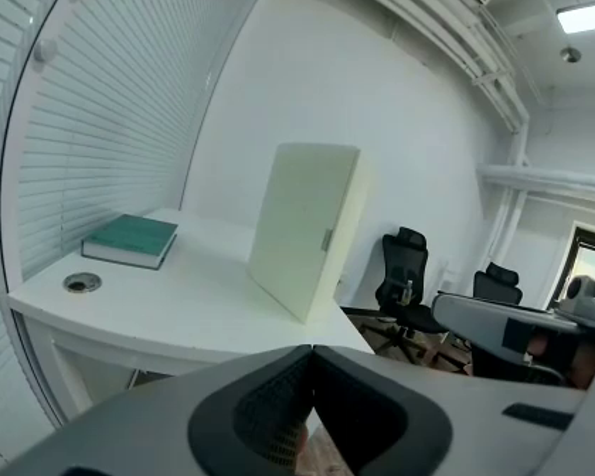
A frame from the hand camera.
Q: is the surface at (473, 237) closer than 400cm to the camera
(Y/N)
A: Y
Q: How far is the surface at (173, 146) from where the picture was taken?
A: approx. 85.4cm
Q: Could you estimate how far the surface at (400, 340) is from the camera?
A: approx. 154.5cm
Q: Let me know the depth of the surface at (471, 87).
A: approx. 175.5cm
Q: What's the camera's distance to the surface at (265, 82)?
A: approx. 127.2cm
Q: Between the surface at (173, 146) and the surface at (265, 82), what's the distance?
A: approx. 83.5cm
